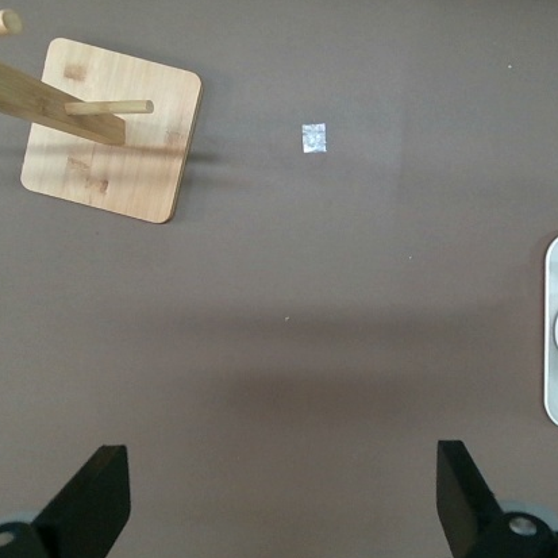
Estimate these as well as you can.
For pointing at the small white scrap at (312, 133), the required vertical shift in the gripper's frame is up.
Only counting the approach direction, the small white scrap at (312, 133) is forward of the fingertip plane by 39.8 cm.
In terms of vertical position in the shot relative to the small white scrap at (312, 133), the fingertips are further down.
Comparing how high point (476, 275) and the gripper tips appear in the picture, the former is higher.
